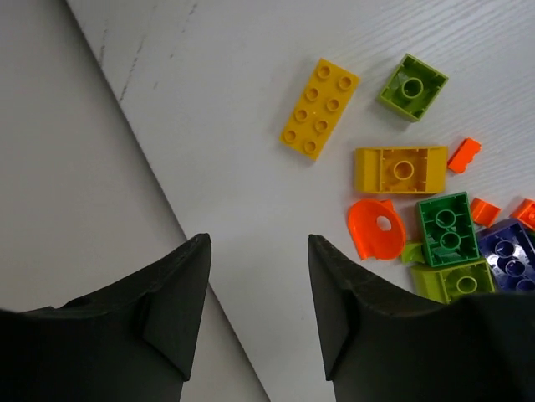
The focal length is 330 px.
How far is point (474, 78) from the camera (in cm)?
22.5
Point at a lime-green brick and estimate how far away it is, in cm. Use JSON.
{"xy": [415, 83], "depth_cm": 21.8}
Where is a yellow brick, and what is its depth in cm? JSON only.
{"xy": [331, 85], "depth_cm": 22.6}
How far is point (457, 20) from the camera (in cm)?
22.1
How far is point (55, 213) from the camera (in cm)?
28.8
